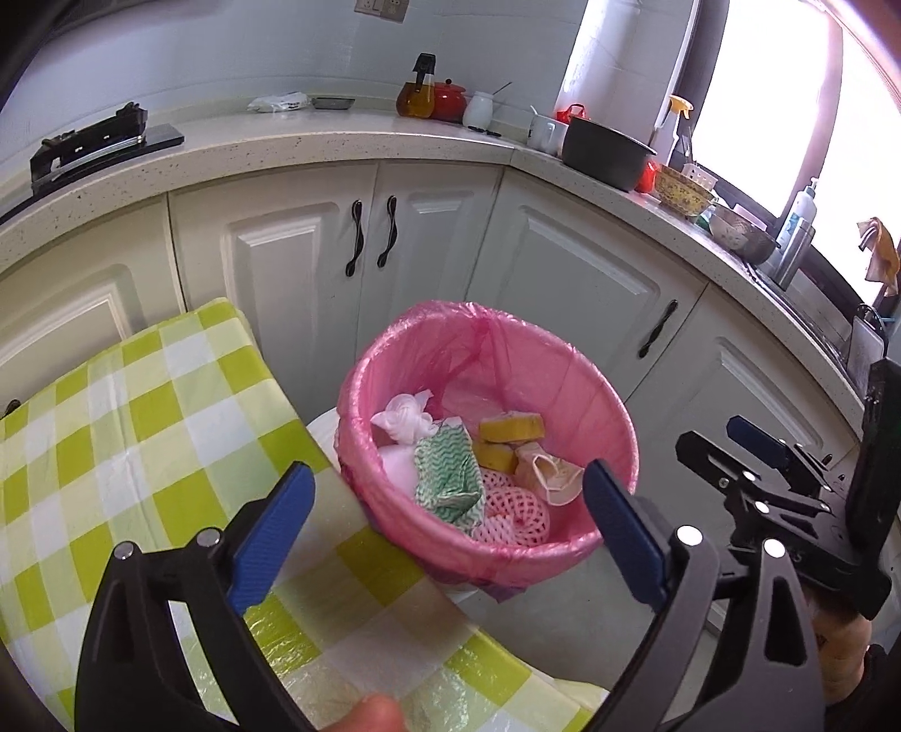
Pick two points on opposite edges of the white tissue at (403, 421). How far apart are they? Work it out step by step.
Actual size ~ 5.0 cm
Endpoints: (398, 394), (409, 444)
Apparent size = sqrt((409 - 398)**2 + (444 - 394)**2) = 51 px
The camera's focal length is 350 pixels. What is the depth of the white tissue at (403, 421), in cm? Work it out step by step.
Depth = focal length * actual size / apparent size = 350 * 5.0 / 51 = 34.3 cm
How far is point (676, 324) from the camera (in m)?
0.504
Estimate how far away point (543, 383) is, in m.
0.357
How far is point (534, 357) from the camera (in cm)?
34.6
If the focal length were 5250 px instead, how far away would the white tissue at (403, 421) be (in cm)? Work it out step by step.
Depth = focal length * actual size / apparent size = 5250 * 5.0 / 51 = 514.7 cm
